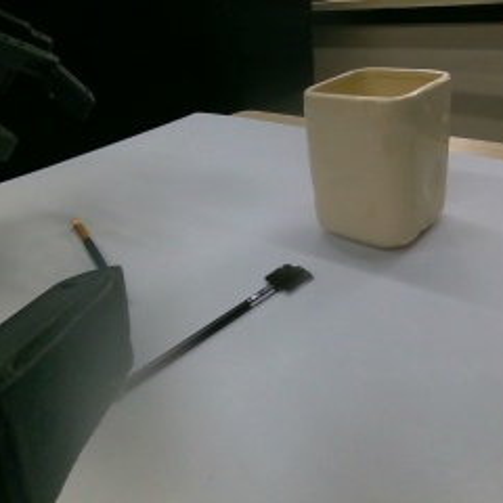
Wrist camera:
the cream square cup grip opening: 10 centimeters.
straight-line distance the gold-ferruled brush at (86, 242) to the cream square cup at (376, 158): 25 centimeters.
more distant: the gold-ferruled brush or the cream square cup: The gold-ferruled brush.
